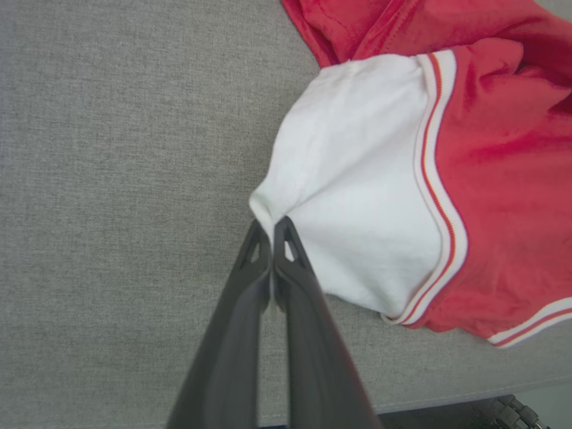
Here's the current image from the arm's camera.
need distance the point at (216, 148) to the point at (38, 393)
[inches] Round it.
About 6 in apart.
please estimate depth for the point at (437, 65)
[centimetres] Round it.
Looks like 15 cm.
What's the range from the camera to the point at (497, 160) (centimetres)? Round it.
I'd estimate 19 cm.
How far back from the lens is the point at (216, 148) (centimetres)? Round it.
Somewhere near 15 cm.
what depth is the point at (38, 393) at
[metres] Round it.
It's 0.14 m away.
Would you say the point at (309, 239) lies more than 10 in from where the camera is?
No.
